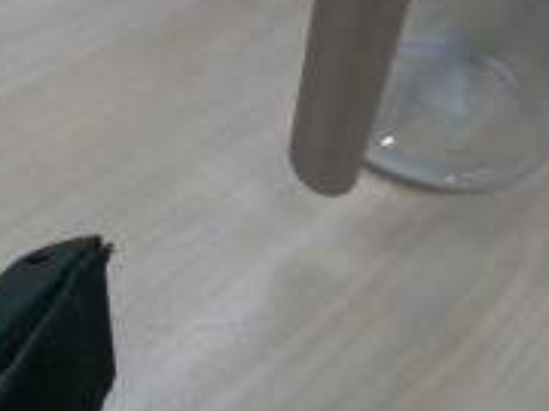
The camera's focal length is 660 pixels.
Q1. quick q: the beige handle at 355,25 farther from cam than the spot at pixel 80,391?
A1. Yes

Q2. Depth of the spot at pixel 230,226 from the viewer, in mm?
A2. 171 mm

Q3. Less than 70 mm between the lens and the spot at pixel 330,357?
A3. No

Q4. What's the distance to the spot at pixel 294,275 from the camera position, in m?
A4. 0.163 m

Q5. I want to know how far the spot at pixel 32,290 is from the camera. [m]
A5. 0.079 m

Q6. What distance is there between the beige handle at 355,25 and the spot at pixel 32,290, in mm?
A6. 73 mm

